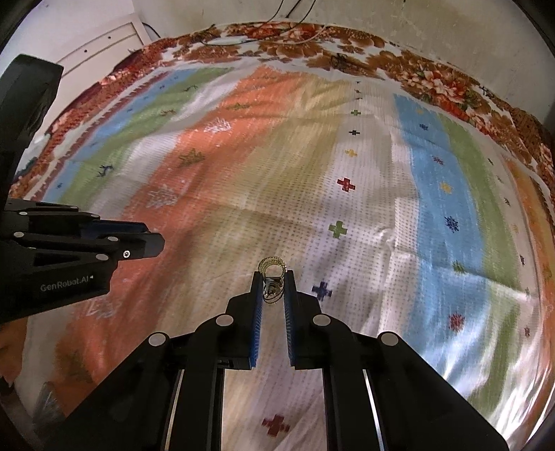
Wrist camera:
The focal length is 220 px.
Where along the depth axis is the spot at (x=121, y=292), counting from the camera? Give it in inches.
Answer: 6.5 in
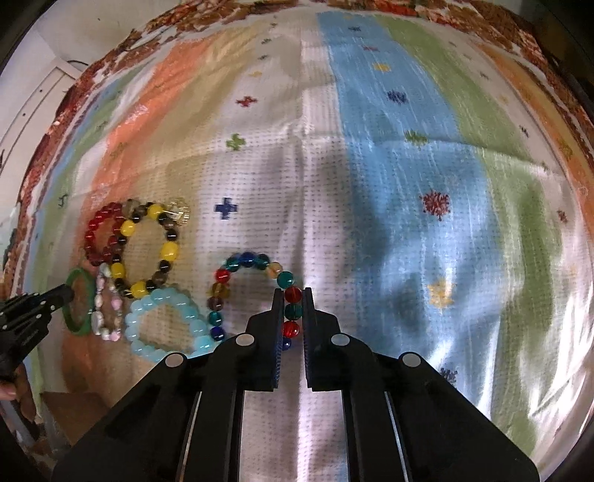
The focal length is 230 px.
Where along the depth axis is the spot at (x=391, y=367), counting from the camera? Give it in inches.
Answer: 2.5 in
